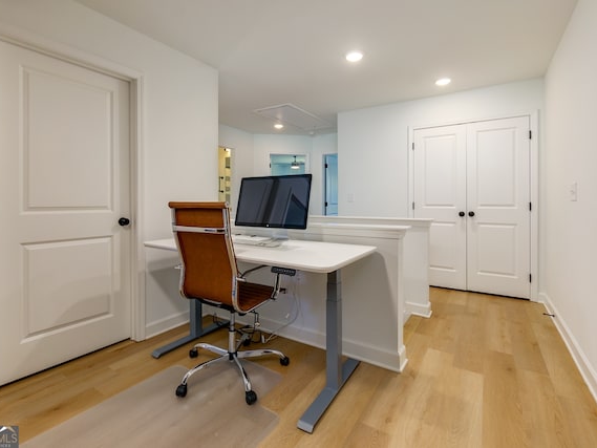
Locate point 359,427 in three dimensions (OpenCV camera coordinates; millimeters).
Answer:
(277, 936, 1433)

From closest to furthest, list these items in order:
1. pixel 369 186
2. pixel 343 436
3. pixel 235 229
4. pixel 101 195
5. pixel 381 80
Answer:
pixel 343 436
pixel 101 195
pixel 235 229
pixel 381 80
pixel 369 186

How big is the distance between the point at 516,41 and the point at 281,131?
143 inches

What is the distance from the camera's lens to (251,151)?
18.4 feet

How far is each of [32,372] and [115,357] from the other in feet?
1.46

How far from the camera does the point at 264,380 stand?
5.88ft

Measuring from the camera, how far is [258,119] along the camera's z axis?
15.4 feet

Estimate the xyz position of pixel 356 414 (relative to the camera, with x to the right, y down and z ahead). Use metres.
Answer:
(0.28, 0.93, 1.52)

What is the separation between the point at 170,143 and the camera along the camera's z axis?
8.23 ft

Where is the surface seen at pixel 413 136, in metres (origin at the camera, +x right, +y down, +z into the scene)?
(1.44, -1.10, 3.95)

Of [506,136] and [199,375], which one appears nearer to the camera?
[199,375]

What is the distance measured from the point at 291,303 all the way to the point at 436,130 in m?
2.84

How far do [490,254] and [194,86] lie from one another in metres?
3.55

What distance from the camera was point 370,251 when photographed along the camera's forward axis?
1.81 meters

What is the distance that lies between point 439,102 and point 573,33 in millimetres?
1609

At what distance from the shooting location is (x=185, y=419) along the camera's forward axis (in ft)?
4.81

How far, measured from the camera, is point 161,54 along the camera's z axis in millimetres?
2424

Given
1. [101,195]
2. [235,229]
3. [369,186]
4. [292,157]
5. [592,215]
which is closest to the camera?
[592,215]

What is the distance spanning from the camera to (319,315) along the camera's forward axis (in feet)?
7.32

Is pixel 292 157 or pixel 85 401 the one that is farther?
pixel 292 157

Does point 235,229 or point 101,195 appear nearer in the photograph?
point 101,195

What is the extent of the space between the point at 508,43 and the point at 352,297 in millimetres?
2419

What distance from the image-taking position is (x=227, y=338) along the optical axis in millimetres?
2373
